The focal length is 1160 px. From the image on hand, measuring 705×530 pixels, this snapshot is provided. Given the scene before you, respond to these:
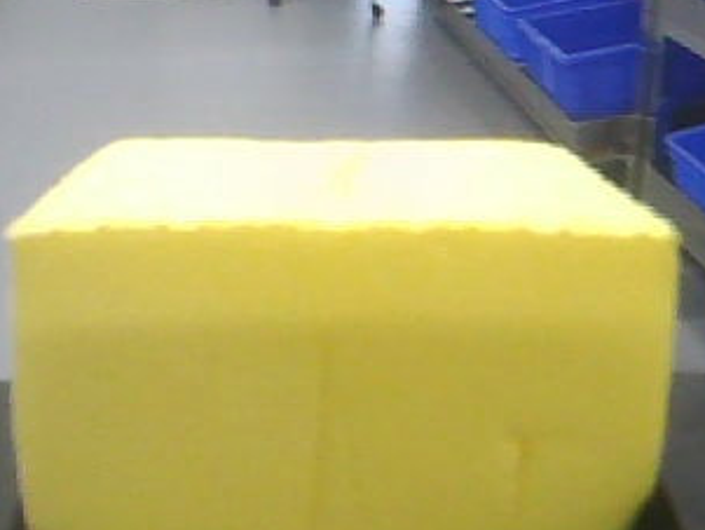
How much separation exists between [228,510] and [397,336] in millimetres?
18

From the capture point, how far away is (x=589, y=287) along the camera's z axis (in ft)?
0.270

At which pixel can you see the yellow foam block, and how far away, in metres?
(350, 320), 0.081 metres

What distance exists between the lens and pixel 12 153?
2967mm

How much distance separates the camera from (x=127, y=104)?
10.894 ft

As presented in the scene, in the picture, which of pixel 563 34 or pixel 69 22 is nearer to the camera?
pixel 563 34

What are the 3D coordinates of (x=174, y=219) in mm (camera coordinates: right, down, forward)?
(-12, -3, 79)

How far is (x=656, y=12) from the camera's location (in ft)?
7.421

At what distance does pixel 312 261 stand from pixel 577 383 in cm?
2.2

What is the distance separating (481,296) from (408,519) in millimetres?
18

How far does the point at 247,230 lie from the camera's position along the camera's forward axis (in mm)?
79

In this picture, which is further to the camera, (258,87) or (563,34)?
(258,87)

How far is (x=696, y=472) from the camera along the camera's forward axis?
93 mm

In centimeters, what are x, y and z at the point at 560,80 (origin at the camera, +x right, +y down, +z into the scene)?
(46.3, -40.8, 254.9)

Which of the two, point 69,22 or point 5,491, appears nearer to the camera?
point 5,491

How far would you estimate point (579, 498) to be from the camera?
90 millimetres

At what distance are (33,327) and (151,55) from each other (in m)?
3.770

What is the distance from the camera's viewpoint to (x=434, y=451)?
0.281ft
